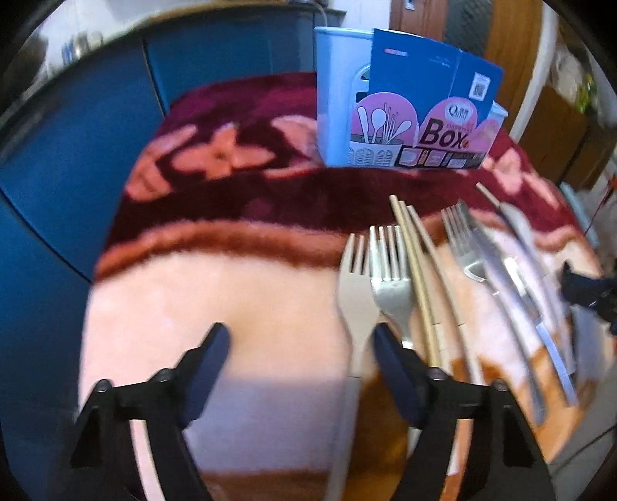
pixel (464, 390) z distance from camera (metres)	0.061
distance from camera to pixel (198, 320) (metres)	0.119
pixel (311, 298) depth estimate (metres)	0.125
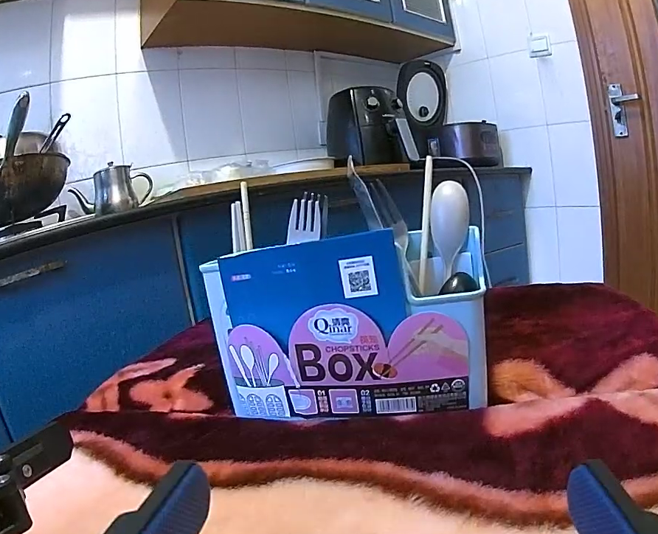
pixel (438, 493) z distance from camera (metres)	0.187
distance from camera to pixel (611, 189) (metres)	1.249
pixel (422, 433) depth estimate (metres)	0.247
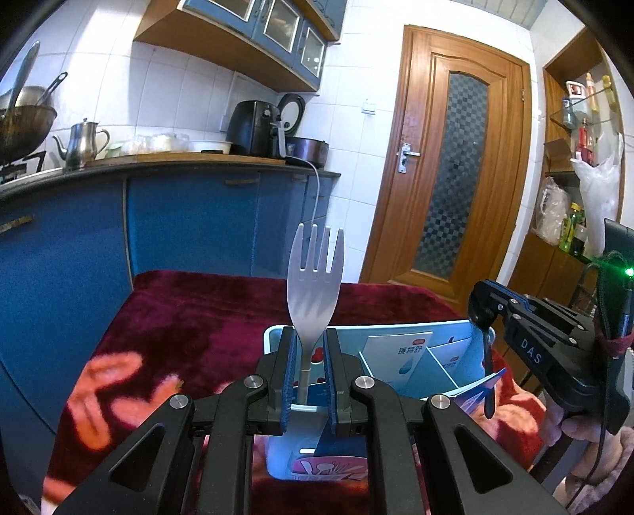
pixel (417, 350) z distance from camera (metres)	0.175
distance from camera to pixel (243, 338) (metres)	0.279
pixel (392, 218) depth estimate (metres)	1.343
